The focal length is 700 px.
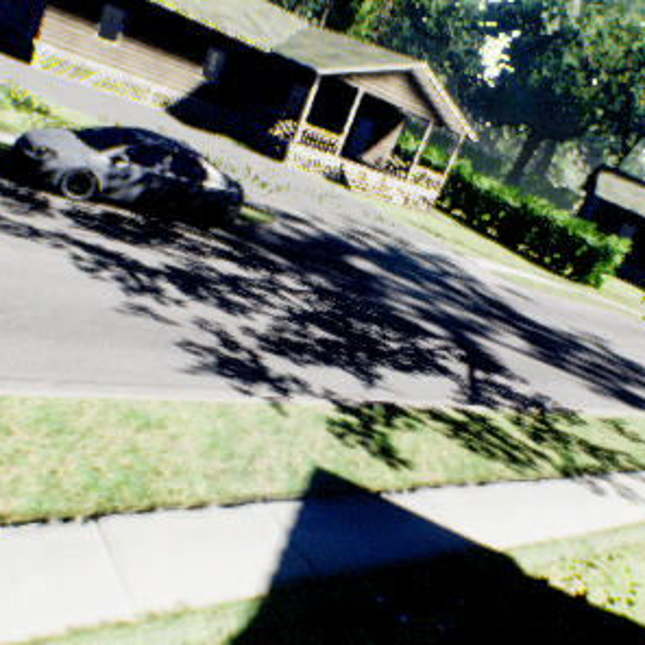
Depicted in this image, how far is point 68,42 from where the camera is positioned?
30.6 m

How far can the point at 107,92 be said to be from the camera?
32.4 meters

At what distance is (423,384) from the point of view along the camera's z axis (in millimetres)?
12668

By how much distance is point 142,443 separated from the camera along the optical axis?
7375 mm

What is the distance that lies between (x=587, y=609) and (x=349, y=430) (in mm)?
3665

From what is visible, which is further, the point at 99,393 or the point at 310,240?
the point at 310,240

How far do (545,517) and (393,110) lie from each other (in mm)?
35141

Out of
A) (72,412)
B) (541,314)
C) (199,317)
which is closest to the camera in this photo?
(72,412)

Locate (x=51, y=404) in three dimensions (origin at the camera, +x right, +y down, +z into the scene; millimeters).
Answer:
(-2814, 871, 7433)

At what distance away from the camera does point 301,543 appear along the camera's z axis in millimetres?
6780

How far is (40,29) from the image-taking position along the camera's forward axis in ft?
98.7

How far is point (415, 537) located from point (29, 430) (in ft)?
13.6

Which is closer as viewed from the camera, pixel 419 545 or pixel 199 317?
pixel 419 545

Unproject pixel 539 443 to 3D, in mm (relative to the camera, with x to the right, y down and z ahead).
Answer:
(3769, 2105, 11774)

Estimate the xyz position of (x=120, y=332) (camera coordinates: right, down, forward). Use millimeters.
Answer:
(-2787, 158, 9922)

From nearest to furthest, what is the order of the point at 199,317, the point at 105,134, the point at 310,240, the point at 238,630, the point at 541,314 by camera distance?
the point at 238,630 → the point at 199,317 → the point at 105,134 → the point at 310,240 → the point at 541,314

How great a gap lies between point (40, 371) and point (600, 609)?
704cm

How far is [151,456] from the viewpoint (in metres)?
7.22

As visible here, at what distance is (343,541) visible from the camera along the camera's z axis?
23.2ft

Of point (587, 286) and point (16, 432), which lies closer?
point (16, 432)

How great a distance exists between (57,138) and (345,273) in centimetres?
730

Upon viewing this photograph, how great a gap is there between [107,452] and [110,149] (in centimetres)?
963

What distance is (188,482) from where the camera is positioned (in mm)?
7027
